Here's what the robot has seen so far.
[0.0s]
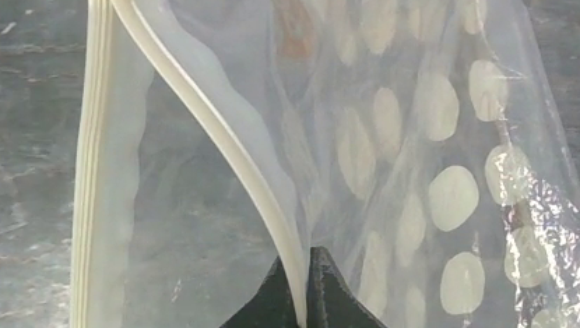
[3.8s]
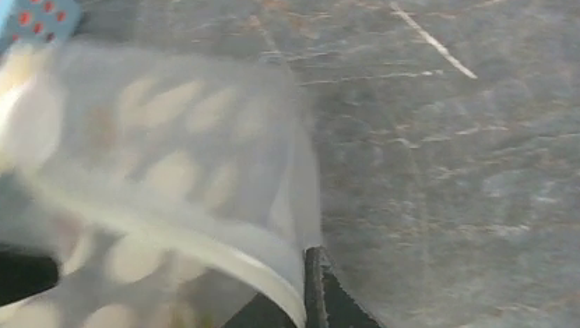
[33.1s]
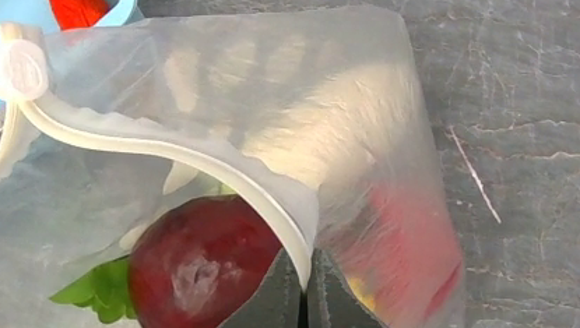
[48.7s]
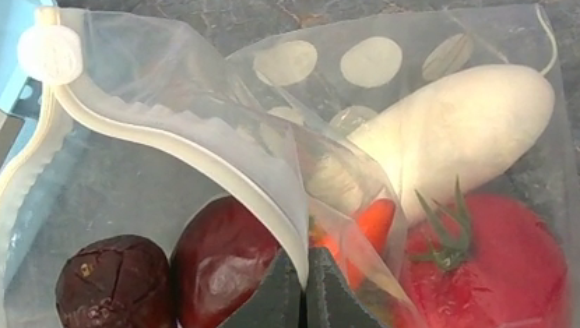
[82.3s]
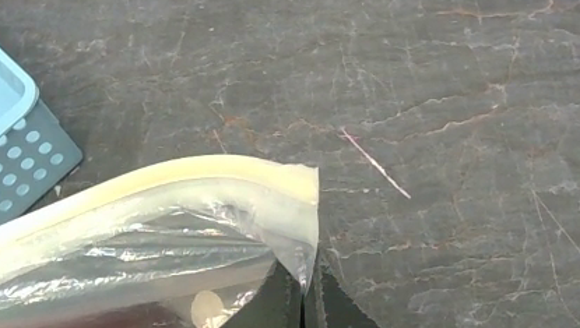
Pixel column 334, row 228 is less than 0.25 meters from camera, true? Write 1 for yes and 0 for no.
0
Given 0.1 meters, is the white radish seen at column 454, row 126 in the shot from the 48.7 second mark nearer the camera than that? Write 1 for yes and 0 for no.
0
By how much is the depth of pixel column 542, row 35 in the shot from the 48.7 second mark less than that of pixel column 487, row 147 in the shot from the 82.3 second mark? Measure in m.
0.077 meters
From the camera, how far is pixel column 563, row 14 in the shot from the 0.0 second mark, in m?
About 0.319 meters
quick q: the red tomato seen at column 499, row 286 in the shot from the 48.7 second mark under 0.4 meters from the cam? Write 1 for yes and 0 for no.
1
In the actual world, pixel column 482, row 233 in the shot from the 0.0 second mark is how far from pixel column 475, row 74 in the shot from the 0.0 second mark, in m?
About 0.083 meters
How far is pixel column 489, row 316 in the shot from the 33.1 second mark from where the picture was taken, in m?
About 0.364 meters
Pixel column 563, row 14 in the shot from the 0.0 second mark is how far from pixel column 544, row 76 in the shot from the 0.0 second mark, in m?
About 0.037 meters
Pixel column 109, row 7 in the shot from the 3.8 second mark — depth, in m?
About 0.406 meters
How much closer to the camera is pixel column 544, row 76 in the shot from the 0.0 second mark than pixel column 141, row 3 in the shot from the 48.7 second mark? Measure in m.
0.089 meters
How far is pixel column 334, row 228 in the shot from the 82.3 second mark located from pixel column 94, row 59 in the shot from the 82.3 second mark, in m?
About 0.240 meters
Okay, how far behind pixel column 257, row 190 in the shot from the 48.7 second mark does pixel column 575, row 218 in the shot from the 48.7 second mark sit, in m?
About 0.146 meters
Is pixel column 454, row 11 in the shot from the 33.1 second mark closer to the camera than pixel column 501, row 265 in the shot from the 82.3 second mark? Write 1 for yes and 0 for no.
0
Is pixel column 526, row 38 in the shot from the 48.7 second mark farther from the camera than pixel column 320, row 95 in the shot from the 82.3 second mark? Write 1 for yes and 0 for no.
0
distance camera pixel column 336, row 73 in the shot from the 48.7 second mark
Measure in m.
About 0.342 meters
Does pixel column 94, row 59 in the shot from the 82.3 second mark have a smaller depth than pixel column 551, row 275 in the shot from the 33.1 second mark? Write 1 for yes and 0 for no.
0
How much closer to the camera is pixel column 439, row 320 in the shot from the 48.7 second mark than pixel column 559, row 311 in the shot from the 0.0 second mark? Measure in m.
0.059 meters
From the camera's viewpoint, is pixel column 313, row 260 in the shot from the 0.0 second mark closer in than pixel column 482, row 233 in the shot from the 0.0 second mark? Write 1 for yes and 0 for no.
1
